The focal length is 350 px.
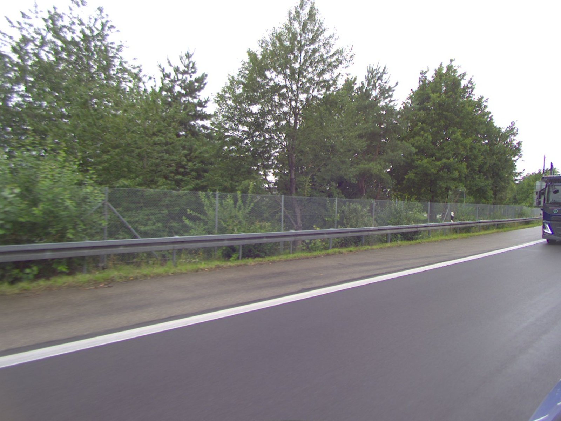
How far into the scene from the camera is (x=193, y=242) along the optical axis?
8.93 m

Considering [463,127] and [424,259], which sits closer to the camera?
[424,259]

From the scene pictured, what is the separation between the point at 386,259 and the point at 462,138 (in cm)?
2197

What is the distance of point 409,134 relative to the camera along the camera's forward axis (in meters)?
27.9

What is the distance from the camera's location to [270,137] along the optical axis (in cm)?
1513

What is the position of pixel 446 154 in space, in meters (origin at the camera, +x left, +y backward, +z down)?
(-13.60, -28.05, -4.40)

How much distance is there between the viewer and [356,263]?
31.3ft

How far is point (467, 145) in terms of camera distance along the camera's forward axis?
25955 mm

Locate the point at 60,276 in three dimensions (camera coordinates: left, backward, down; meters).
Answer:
(4.42, -7.20, 1.27)

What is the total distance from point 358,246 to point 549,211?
9.21 m

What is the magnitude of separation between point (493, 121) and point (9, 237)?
3335cm

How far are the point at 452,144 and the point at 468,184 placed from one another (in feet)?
14.7

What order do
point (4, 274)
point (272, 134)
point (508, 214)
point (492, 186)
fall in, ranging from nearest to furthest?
point (4, 274), point (272, 134), point (508, 214), point (492, 186)

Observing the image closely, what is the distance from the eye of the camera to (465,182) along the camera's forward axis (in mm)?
27877

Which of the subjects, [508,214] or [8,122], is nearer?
[8,122]

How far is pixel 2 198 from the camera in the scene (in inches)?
250

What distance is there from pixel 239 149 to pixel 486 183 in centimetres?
2406

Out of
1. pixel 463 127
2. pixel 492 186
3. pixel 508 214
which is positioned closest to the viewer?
pixel 463 127

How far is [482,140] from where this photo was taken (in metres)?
28.3

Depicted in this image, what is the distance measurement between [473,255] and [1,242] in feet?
40.2

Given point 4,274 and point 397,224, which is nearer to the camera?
point 4,274

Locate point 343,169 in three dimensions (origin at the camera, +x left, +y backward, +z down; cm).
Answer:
(-376, -2055, -231)

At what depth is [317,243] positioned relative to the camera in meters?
12.3
